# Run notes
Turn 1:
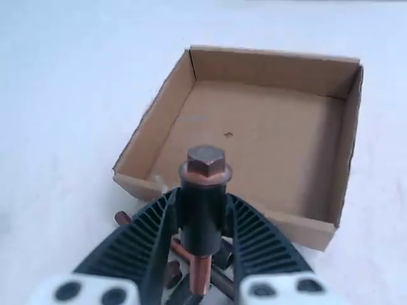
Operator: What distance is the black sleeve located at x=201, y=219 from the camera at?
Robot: about 117 mm
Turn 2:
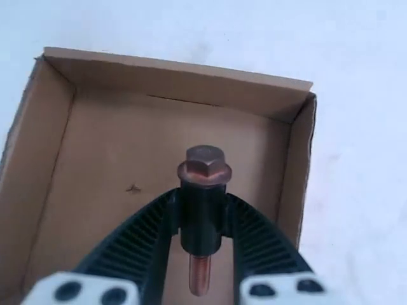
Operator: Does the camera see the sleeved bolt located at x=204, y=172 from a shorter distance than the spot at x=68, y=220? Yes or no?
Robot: yes
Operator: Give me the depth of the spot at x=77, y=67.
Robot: about 169 mm
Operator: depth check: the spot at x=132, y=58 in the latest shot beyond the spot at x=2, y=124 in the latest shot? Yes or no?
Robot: no
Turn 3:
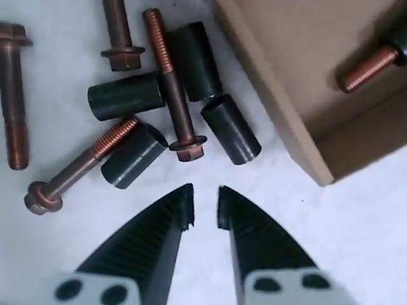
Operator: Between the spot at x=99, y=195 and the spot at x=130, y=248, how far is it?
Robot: about 85 mm
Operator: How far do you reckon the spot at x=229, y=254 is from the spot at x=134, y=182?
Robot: about 77 mm
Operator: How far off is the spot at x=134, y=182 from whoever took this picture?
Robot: about 165 mm
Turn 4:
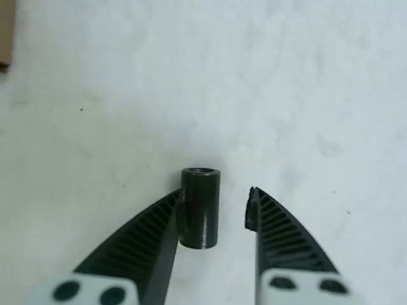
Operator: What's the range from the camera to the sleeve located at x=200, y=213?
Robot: about 118 mm
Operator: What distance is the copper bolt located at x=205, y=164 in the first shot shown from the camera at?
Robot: about 106 mm
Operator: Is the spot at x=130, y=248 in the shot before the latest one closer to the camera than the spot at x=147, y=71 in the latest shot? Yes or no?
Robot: yes
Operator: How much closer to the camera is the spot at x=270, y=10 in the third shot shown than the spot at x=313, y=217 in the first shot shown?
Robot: 65 mm
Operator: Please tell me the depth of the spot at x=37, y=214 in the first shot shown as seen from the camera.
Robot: about 252 mm
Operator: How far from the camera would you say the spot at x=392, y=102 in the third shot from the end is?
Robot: about 183 mm
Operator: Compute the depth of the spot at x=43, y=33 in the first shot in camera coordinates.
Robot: about 420 mm
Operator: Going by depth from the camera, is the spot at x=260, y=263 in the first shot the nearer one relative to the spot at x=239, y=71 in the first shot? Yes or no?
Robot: yes
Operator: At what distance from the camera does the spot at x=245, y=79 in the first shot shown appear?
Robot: about 280 mm
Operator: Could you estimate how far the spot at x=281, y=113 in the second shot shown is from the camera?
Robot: about 178 mm
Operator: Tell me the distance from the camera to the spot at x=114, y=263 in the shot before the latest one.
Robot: about 85 mm
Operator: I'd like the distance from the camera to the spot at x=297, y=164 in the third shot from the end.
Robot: about 160 mm
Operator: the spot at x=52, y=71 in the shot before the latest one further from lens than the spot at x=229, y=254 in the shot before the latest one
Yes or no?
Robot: no
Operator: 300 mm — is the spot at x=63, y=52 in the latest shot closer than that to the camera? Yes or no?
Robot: yes
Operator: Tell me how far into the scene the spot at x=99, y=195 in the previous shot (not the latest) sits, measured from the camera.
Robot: about 166 mm
